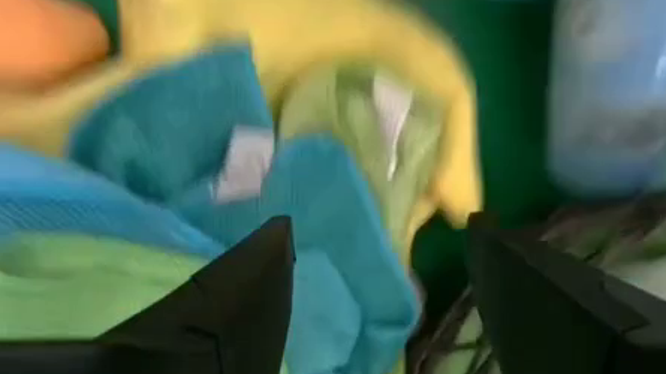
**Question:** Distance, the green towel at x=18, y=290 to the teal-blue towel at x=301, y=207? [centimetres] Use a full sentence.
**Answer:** Between the green towel at x=18, y=290 and the teal-blue towel at x=301, y=207, the distance is 11.7 cm.

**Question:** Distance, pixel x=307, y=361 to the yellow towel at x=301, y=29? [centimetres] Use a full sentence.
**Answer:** Between pixel x=307, y=361 and the yellow towel at x=301, y=29, the distance is 14.3 cm.

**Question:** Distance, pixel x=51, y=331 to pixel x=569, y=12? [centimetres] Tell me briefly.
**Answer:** Between pixel x=51, y=331 and pixel x=569, y=12, the distance is 23.6 cm.

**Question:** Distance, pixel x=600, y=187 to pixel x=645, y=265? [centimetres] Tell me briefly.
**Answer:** Between pixel x=600, y=187 and pixel x=645, y=265, the distance is 5.7 cm.

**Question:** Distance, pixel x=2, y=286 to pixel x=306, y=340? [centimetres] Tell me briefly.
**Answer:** Between pixel x=2, y=286 and pixel x=306, y=340, the distance is 11.7 cm.

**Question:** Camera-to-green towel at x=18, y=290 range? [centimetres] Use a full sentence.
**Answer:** The distance from the camera to the green towel at x=18, y=290 is 14.4 cm.

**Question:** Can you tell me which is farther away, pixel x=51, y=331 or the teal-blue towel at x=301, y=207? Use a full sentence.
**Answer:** Measured from the camera, the farther of pixel x=51, y=331 and the teal-blue towel at x=301, y=207 is the teal-blue towel at x=301, y=207.

